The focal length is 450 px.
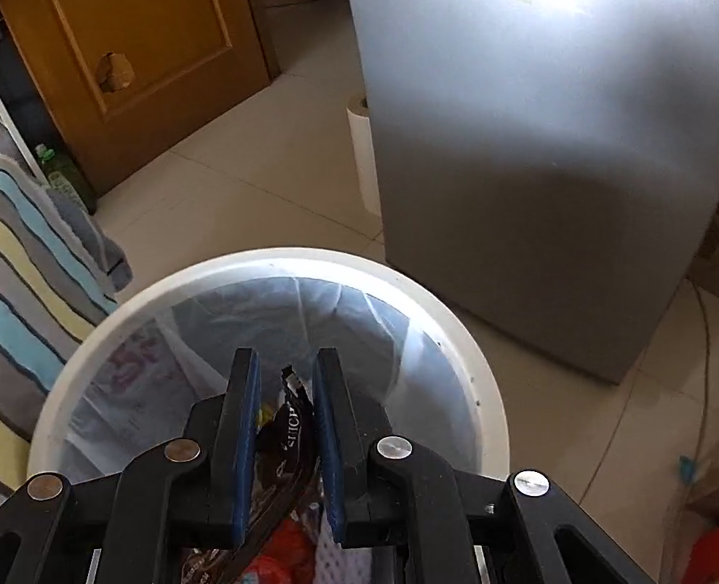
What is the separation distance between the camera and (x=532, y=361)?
0.703 meters

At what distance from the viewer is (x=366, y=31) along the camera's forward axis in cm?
48.9

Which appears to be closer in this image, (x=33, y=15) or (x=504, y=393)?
(x=504, y=393)

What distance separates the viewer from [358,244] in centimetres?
92.3

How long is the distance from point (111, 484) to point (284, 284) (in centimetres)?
20.3

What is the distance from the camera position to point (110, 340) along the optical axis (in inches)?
9.33

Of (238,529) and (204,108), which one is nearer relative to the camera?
(238,529)

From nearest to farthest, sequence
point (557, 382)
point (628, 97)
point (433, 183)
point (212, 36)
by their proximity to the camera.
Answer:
1. point (628, 97)
2. point (433, 183)
3. point (557, 382)
4. point (212, 36)

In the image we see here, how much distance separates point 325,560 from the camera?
24.7 centimetres

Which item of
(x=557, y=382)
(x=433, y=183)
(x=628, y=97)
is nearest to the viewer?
(x=628, y=97)

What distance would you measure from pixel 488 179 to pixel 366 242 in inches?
16.62

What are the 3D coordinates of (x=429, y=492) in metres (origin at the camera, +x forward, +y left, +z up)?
(0.073, -0.013, -0.035)

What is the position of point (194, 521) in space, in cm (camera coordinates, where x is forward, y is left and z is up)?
(6.4, 2.6, -3.9)

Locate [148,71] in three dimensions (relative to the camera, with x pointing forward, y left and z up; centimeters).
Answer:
(111.7, 61.7, 66.1)

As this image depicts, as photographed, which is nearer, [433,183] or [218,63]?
[433,183]

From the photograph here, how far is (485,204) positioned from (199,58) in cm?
113.6

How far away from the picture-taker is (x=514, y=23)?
36.2cm

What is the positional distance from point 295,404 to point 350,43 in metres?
1.941

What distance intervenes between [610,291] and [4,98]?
4.782ft

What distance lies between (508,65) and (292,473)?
438mm

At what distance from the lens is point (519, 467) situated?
0.601m

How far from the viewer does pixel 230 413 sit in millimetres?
90

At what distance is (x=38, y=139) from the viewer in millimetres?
992
